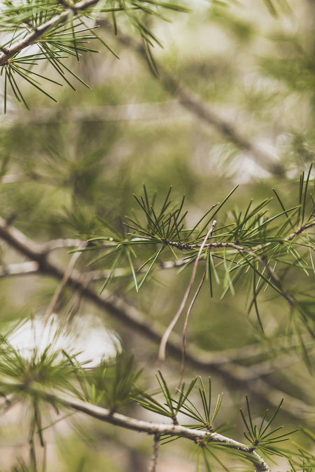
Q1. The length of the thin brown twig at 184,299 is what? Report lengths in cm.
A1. 9 cm

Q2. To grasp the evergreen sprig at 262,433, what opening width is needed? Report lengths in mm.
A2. 39 mm

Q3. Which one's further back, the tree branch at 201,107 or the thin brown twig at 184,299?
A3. the tree branch

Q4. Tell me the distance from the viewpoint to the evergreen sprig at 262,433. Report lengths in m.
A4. 0.17 m

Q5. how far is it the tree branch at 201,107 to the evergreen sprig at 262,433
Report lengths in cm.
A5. 39 cm

